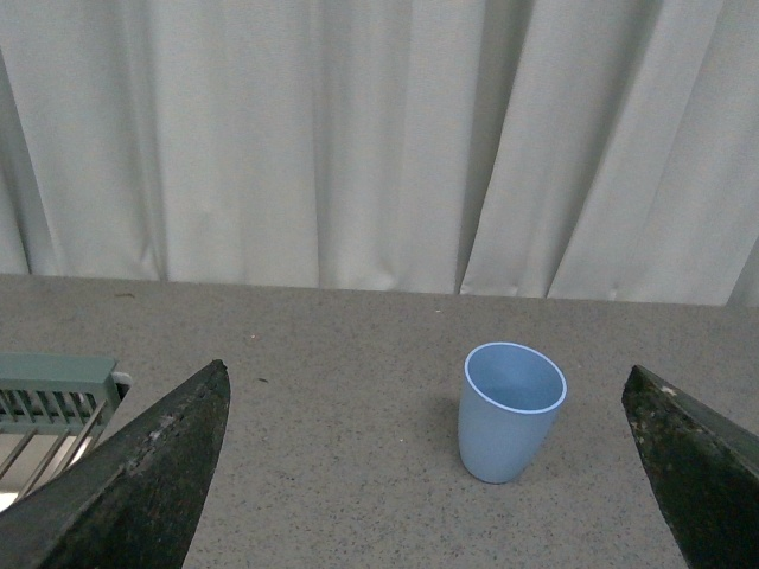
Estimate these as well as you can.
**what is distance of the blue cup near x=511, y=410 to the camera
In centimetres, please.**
It's roughly 33.8 centimetres from the lens.

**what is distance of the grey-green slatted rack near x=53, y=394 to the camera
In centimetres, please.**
It's roughly 48.3 centimetres from the lens.

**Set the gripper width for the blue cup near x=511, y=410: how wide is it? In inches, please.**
That'd be about 2.9 inches.

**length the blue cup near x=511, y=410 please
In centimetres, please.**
around 11.7 centimetres

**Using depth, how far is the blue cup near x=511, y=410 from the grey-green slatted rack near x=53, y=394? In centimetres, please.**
Estimated: 45.4 centimetres.

